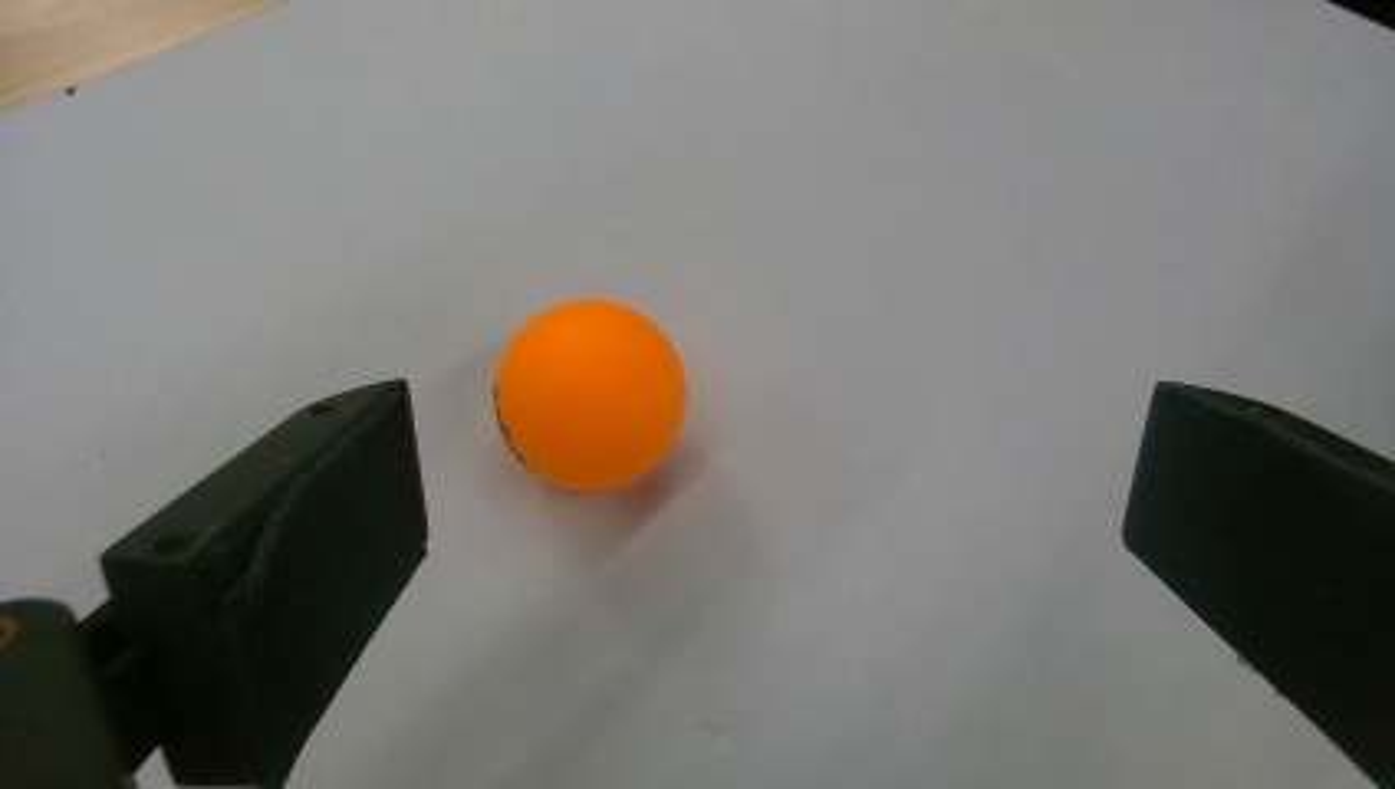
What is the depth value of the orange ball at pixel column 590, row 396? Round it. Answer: It's roughly 14 cm from the lens.
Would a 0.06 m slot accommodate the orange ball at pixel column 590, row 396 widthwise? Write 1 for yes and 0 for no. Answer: 1
